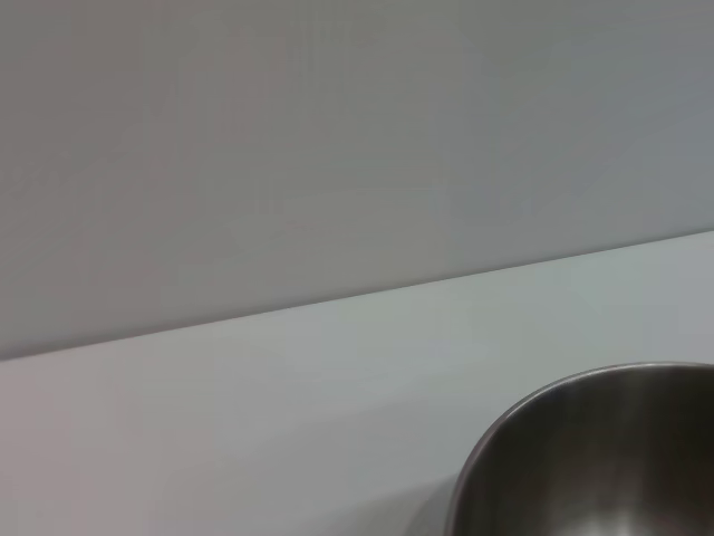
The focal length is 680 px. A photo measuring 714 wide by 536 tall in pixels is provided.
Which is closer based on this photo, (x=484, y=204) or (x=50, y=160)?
(x=50, y=160)

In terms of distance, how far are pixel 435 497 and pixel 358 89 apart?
228mm

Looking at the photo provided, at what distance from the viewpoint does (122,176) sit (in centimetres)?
38.3

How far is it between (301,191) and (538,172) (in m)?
0.161

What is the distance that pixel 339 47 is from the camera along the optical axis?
1.209 ft

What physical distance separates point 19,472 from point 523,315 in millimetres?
323

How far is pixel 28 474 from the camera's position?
36.5 cm

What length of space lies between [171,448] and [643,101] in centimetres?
35.9

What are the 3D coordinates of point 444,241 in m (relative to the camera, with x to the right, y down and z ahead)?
(0.068, -0.021, 0.483)

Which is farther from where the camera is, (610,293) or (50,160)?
(610,293)

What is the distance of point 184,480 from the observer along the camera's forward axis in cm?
36.4

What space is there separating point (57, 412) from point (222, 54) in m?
0.227

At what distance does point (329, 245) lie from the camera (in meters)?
0.461

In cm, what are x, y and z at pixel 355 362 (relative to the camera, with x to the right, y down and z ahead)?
(0.4, 5.9, 44.0)

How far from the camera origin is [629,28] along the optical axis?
40.5cm

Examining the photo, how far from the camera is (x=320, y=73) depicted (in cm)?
37.5

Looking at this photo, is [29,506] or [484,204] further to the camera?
[484,204]

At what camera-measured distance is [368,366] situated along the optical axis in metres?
0.437

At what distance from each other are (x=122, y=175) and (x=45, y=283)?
3.47 inches

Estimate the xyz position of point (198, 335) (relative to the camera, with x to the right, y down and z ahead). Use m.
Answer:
(-0.102, 0.044, 0.459)

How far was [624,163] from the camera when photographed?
18.57 inches
